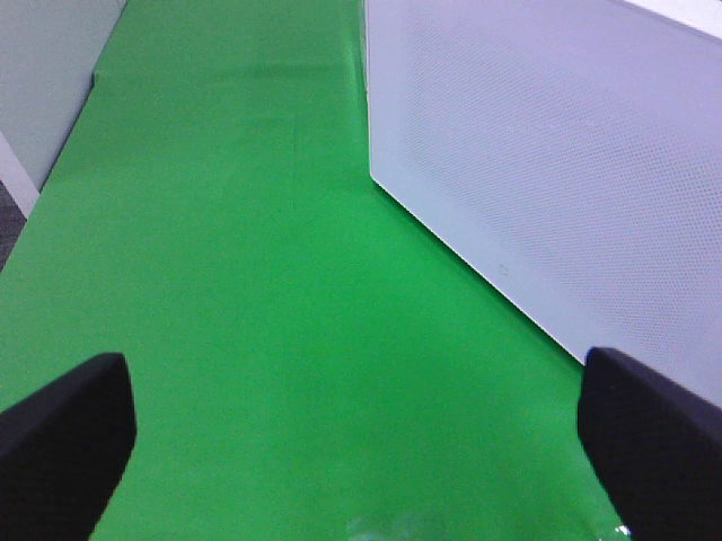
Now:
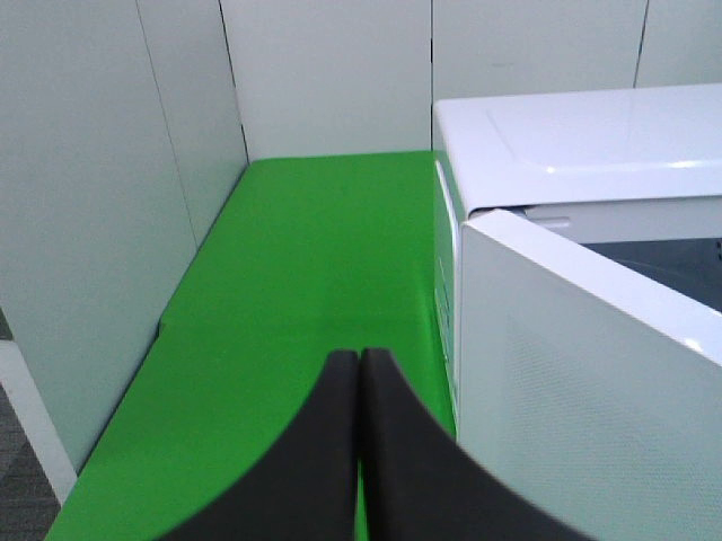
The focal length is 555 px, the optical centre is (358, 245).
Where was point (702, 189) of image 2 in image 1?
out of view
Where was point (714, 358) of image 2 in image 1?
out of view
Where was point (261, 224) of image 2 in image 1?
out of view
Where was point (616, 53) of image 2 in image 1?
out of view
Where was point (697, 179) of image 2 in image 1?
out of view
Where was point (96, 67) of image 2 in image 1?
out of view
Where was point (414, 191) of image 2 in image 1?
out of view
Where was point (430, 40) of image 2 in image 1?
out of view
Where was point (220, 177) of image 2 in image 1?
out of view
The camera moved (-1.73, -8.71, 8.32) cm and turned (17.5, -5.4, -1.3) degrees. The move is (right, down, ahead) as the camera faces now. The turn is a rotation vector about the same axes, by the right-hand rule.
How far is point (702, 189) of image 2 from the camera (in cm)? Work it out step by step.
Match in image 1: out of view, so can't triangulate
Estimated depth ≈ 30.8 cm
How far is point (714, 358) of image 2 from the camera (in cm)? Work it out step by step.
Match in image 1: out of view, so can't triangulate
Estimated depth ≈ 22.2 cm
